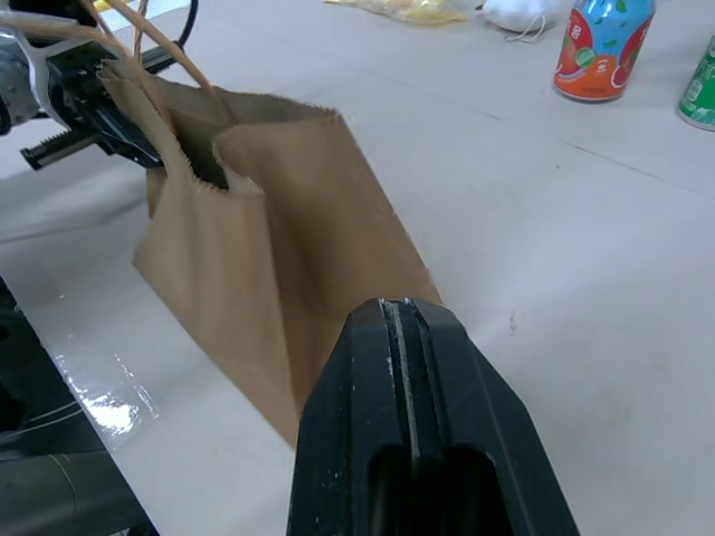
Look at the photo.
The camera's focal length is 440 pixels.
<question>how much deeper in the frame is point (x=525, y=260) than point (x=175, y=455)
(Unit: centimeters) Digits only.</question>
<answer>5.4</answer>
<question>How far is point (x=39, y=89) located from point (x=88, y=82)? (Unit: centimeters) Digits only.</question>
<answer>3.3</answer>
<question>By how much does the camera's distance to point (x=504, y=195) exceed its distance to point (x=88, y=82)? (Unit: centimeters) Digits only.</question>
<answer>4.9</answer>
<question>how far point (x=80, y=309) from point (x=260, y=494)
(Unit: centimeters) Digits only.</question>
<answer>17.2</answer>
